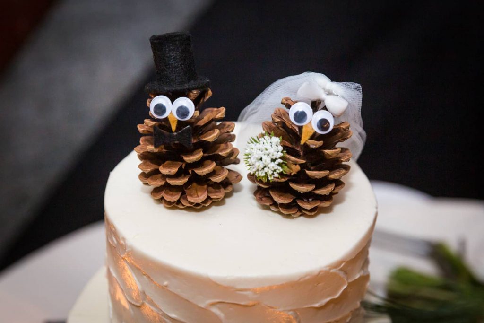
Input: If I'm looking through this camera, how far away is the pine cone located at x=304, y=166? A rough figure will do. Spell it out.
Output: forty-four centimetres
Input: Let me know the depth of the black bow tie located at x=173, y=136. A rough figure will do. Spell it out.
Output: forty-three centimetres
Input: Estimate depth: the black felt top hat located at x=174, y=64. A rough figure will do. Spell it out.
Output: forty-three centimetres
Input: Measure the black felt top hat located at x=174, y=64 to the black bow tie located at x=173, y=136, straight line. A rough figure will do. Spell it out.
Output: four centimetres
Input: Less than 20 centimetres between the lens and point x=143, y=191? Answer yes or no.
Output: no
Input: Depth estimate for point x=189, y=248, please. A rough figure will do. Spell it out.
Output: forty-three centimetres
Input: Point x=353, y=260 — depth? A rough figure will do. Spell it out.
Output: forty-four centimetres
